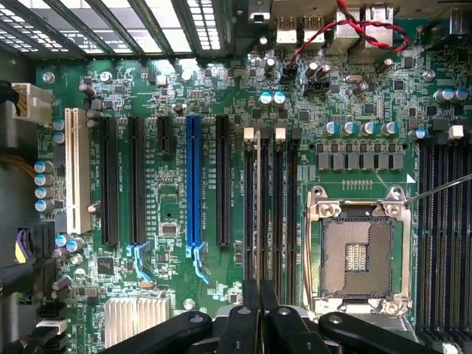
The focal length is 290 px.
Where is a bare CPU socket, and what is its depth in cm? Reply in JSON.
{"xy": [356, 254], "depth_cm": 20.7}
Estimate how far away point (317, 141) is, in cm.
20.6
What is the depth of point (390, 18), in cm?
17.3
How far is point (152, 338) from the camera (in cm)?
8.1
